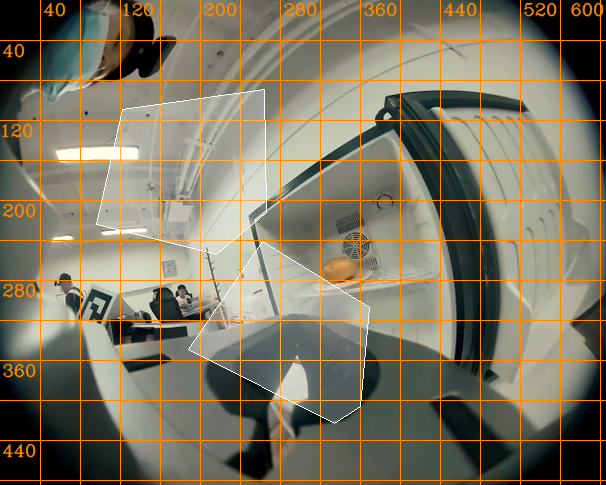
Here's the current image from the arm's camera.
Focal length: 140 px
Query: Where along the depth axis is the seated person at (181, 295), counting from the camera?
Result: 2.40 m
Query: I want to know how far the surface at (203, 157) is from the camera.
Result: 1.56 m
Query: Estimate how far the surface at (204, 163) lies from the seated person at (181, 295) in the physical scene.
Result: 2.60 m
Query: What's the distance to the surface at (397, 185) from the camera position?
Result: 0.32 m
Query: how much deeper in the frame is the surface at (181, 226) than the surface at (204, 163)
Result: 1.77 m
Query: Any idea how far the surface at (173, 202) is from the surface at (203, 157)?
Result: 1.38 m
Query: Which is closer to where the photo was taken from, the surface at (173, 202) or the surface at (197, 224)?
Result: the surface at (173, 202)
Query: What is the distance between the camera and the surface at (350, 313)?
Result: 0.45 m
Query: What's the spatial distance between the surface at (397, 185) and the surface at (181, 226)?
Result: 4.86 m
